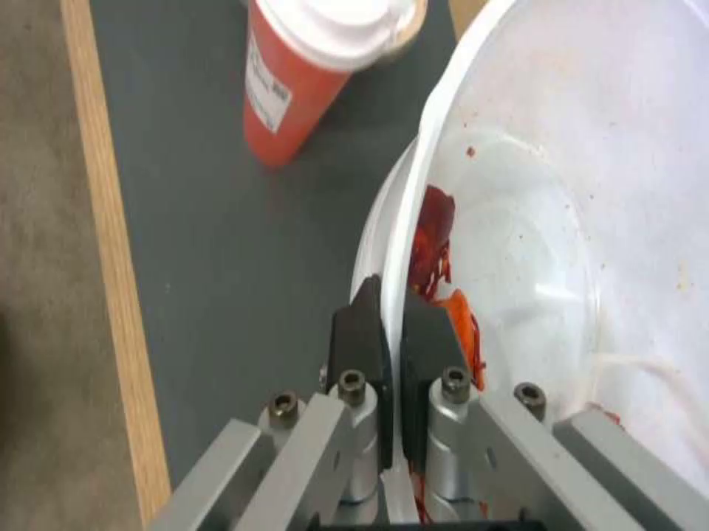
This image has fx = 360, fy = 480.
Between the spot at pixel (x=607, y=50) and the spot at pixel (x=96, y=487), which is nearer the lens? Tell me briefly.

I'd say the spot at pixel (x=607, y=50).

Estimate how far from the lens the spot at pixel (x=351, y=372) is. Tell me briefly.

9.4 cm or so.

Give me the depth of the spot at pixel (x=589, y=302). Tell me briefly.

The spot at pixel (x=589, y=302) sits about 22.0 cm away.

